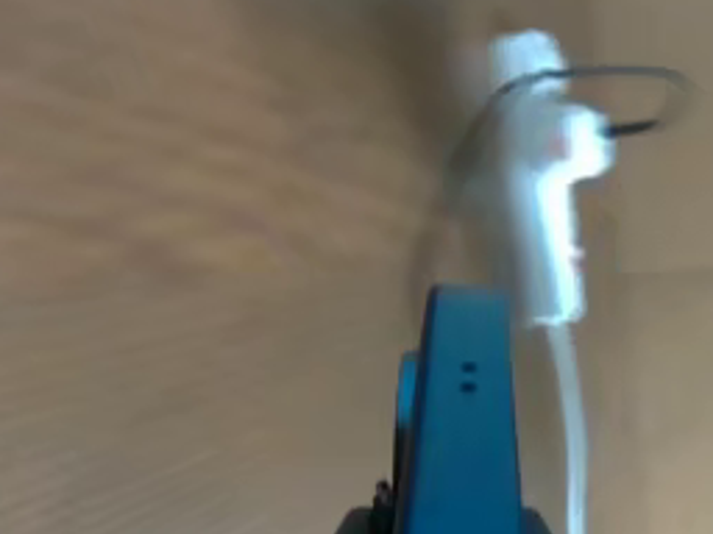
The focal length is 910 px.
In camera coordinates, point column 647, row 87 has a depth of 98.9 centimetres.
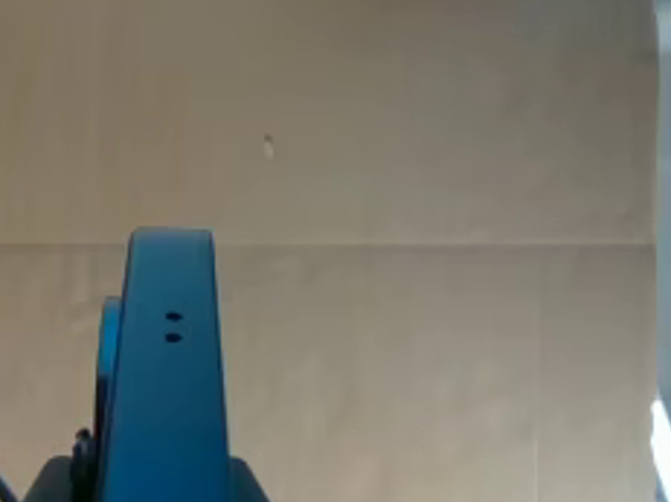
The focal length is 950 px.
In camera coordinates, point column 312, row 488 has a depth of 107.6 centimetres.
